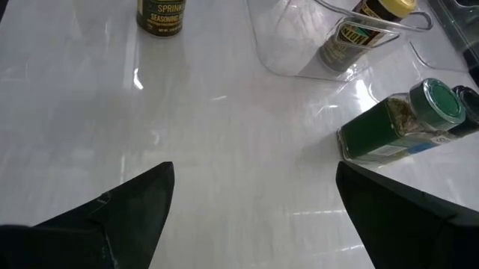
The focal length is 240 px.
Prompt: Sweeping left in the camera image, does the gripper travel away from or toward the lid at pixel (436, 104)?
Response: away from

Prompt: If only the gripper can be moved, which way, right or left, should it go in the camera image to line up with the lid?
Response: right

